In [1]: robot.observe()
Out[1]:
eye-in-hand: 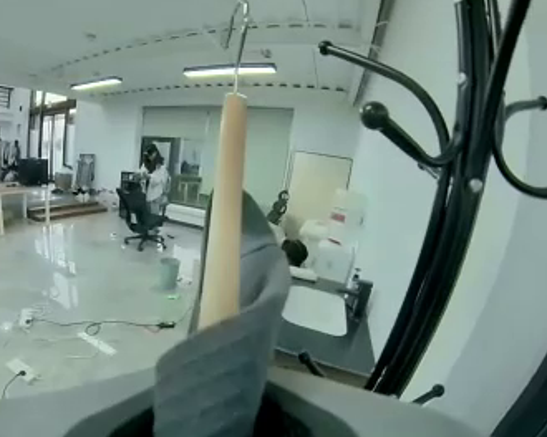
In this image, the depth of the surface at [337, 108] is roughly 4.3 meters.
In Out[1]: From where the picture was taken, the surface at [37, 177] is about 3.2 meters away.
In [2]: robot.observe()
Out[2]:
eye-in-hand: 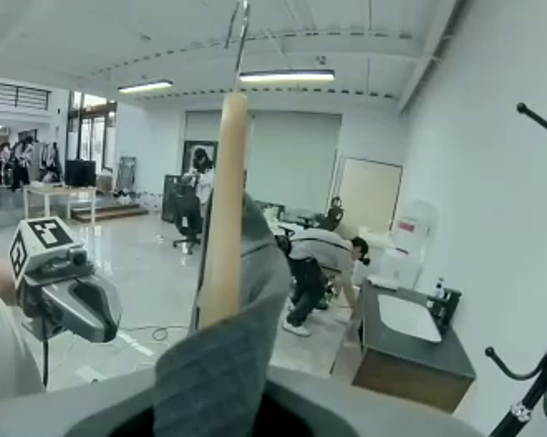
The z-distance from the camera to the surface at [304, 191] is 4.6 meters.
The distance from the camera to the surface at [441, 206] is 1.9 meters.
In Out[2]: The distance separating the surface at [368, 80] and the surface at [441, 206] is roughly 2.7 meters.
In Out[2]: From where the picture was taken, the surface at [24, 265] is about 0.2 meters away.
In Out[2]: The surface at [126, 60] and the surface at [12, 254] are 4.4 meters apart.
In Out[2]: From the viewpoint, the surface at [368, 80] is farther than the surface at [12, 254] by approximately 3.5 meters.
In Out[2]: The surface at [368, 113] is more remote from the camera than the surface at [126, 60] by 1.0 meters.
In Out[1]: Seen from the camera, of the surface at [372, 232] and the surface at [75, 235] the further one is the surface at [75, 235].
